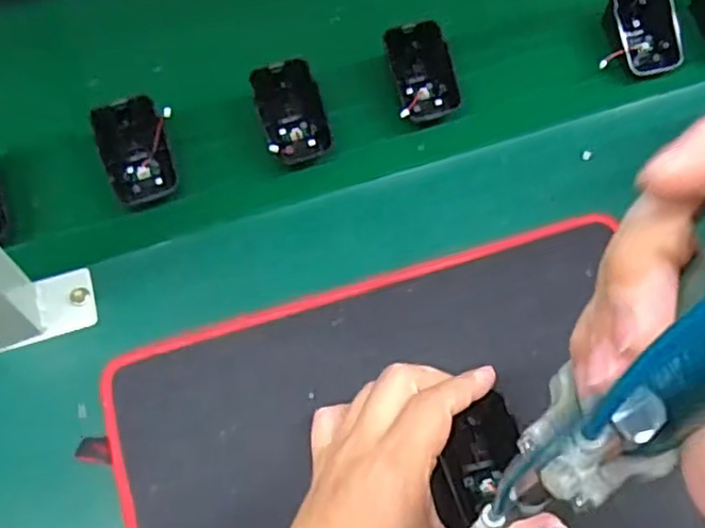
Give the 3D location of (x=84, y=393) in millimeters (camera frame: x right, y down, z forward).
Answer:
(-156, 75, 415)

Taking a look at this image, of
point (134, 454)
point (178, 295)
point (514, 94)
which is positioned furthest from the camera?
point (514, 94)

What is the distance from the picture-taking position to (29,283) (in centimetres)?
43.1

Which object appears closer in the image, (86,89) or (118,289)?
(118,289)

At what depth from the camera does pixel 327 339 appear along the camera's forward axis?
43.2cm

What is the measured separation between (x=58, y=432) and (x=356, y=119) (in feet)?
0.92

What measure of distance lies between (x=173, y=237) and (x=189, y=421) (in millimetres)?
122

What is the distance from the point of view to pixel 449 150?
0.49 meters

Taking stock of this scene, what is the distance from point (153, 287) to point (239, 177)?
9.4 centimetres

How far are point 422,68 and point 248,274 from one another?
0.632 feet

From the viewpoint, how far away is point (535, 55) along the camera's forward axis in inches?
20.88

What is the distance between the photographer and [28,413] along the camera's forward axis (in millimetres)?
409

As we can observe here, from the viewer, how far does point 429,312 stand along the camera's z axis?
17.49 inches

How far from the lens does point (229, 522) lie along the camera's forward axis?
1.280 feet

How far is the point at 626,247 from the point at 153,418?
0.999 ft

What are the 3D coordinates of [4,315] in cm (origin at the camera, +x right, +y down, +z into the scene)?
(-18.8, 2.8, 38.3)

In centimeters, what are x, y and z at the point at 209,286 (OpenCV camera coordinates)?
(-9.0, 1.4, 44.5)

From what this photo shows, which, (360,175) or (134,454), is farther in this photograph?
(360,175)

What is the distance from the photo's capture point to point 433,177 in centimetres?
48.3

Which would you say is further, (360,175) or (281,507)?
(360,175)

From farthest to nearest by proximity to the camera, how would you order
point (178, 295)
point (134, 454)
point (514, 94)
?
point (514, 94), point (178, 295), point (134, 454)

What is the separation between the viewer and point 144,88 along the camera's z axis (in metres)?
0.51
